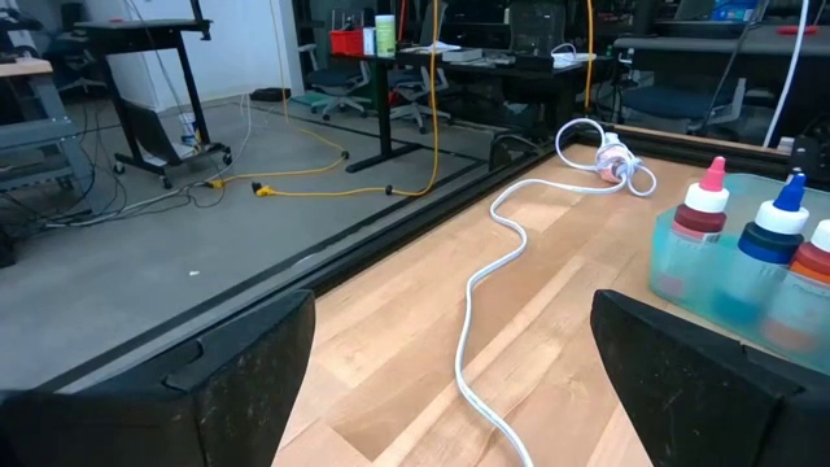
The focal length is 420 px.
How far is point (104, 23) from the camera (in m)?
2.31
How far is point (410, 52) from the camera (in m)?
2.39
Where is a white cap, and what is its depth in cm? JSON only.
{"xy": [707, 201], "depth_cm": 31.7}
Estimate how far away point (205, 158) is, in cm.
310.9
